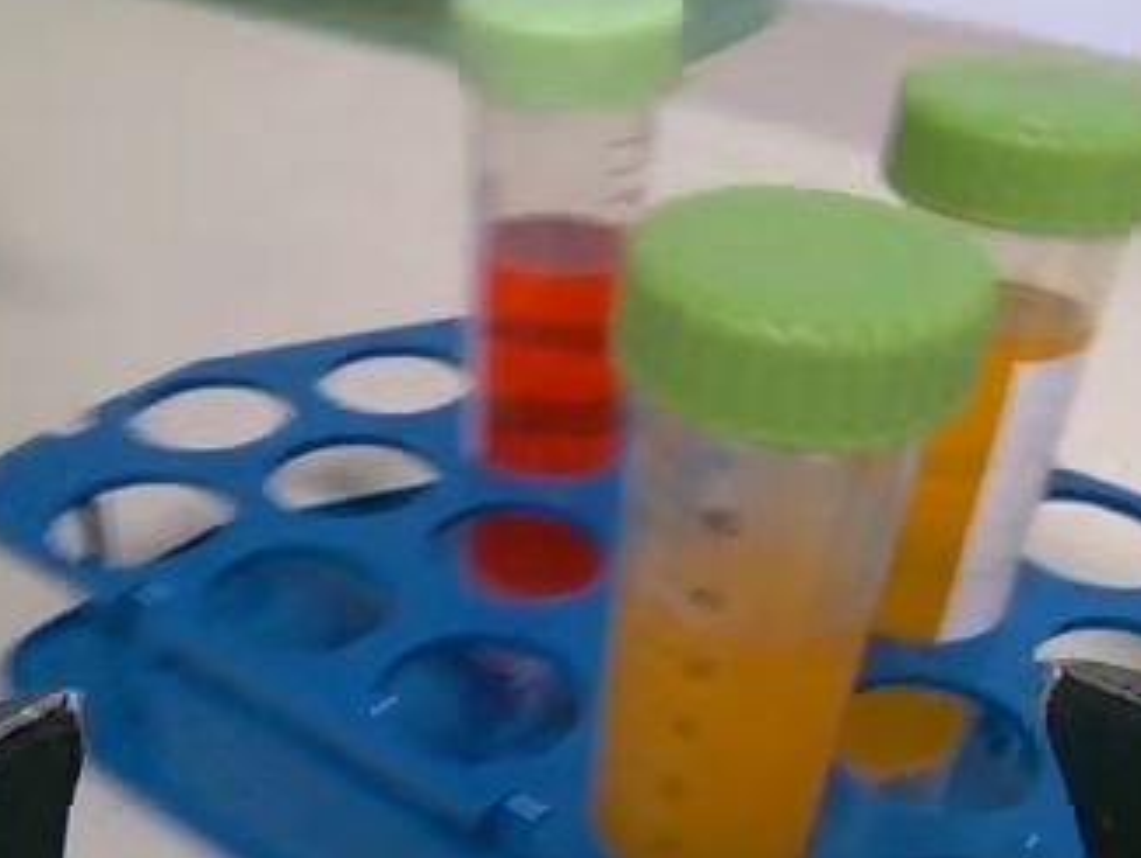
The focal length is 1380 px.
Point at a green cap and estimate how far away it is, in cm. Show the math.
Position in the image: (796, 320)
Endpoints: (625, 295), (982, 344)
Size in pixels = √((982 - 625)² + (344 - 295)²) = 360 px
Actual size ≈ 3.2 cm
Depth = focal length · actual size / size in pixels = 1380 · 3.2 / 360 = 12.3 cm
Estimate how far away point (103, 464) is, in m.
0.245
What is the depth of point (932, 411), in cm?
12.4
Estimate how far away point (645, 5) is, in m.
0.204
